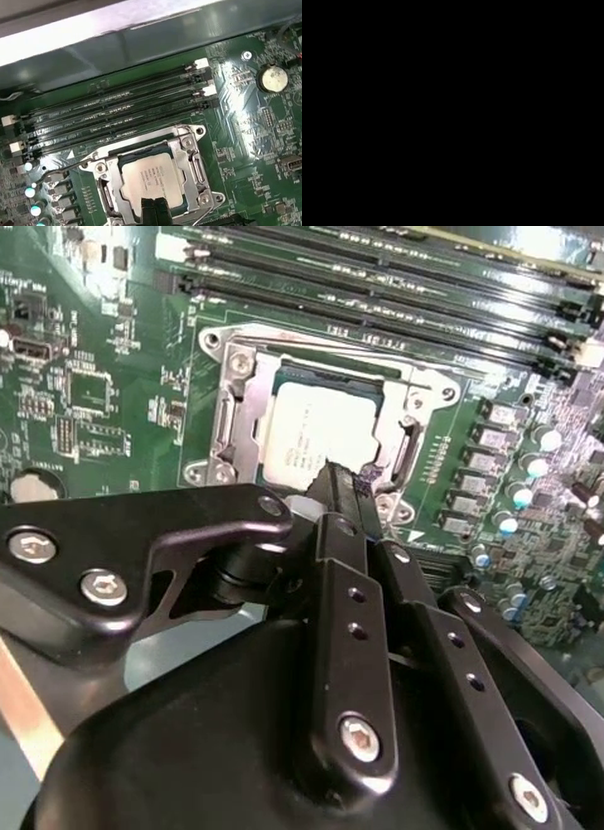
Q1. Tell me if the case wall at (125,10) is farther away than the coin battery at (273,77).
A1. No.

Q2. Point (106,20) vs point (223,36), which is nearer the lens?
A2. Point (106,20).

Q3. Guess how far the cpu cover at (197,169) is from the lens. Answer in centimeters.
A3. Roughly 21.3 cm.

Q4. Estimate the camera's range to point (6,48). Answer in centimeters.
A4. Roughly 6.5 cm.

